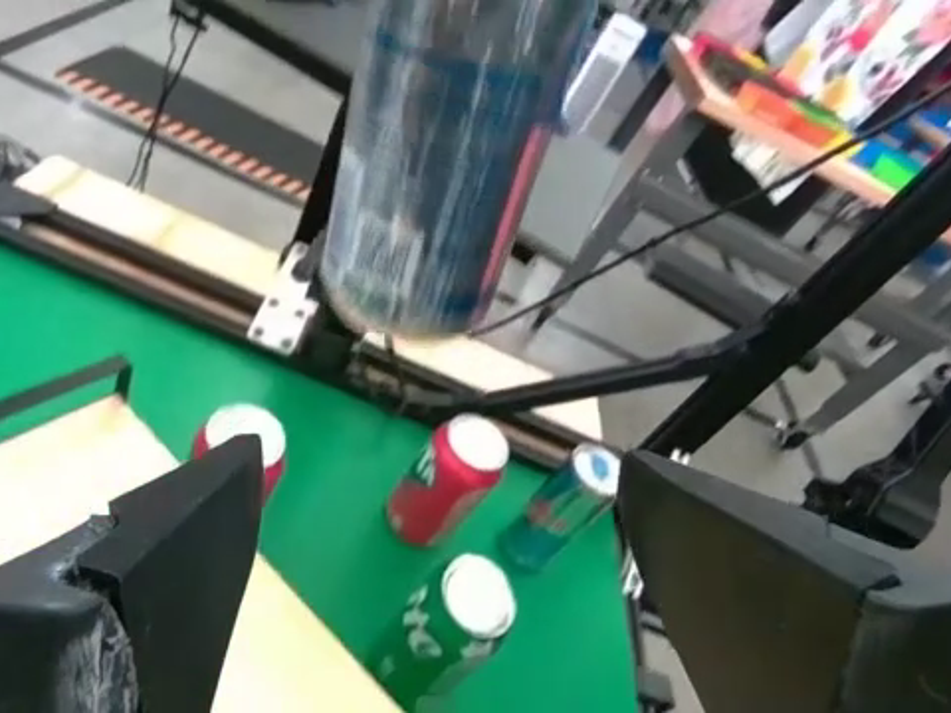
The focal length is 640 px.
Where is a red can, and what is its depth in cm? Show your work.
Location: (452, 476)
Endpoints: (397, 531), (496, 425)
Size in pixels = sqrt((496 - 397)^2 + (531 - 425)^2) = 145 px
True size ≈ 12.9 cm
Depth = focal length * true size / size in pixels = 640 * 12.9 / 145 = 56.9 cm
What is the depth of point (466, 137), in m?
0.151
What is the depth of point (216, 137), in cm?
256.0
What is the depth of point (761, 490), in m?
2.390
